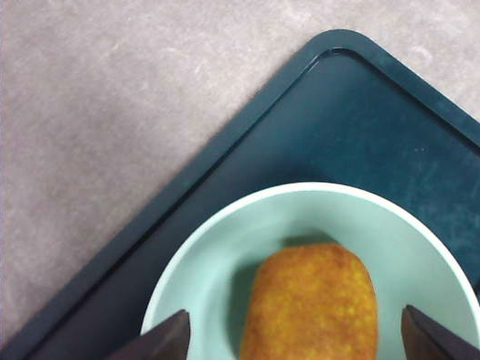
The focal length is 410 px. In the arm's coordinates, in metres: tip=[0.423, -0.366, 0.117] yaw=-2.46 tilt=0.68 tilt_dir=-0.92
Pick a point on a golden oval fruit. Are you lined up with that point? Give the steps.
Golden oval fruit: pixel (309, 332)
Spot straight below the gripper: (298, 327)
Offset right in the picture: about 0.004 m
Offset up in the picture: about -0.002 m
Picture right, in the arm's axes = (cos(yaw), sin(yaw)) = (cos(-2.46), sin(-2.46)) = (-0.777, -0.630)
Picture up, in the arm's axes = (-sin(yaw), cos(yaw)) = (0.630, -0.777)
Move = offset right * picture right + offset up * picture up = 0.004 * (-0.777, -0.630) + (-0.002) * (0.630, -0.777) = (-0.004, -0.001) m
Target = tip + move = (0.423, -0.366) + (-0.004, -0.001) = (0.419, -0.367) m
Length of the move = sqrt((-0.004)^2 + (-0.001)^2) = 0.004 m
Lined up (within 0.02 m)? 0.004 < 0.02, so yes
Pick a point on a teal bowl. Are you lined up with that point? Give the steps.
Teal bowl: pixel (182, 275)
Spot straight below the gripper: (298, 327)
Offset right in the picture: about -0.043 m
Offset up in the picture: about 0.018 m
Picture right, in the arm's axes = (cos(yaw), sin(yaw)) = (cos(-2.46), sin(-2.46)) = (-0.777, -0.630)
Picture up, in the arm's axes = (-sin(yaw), cos(yaw)) = (0.630, -0.777)
Move = offset right * picture right + offset up * picture up = -0.043 * (-0.777, -0.630) + 0.018 * (0.630, -0.777) = (0.045, 0.013) m
Target = tip + move = (0.423, -0.366) + (0.045, 0.013) = (0.468, -0.353) m
Length of the move = sqrt(0.045^2 + 0.013^2) = 0.047 m
Lined up (within 0.02 m)? 0.047 >= 0.02, so no
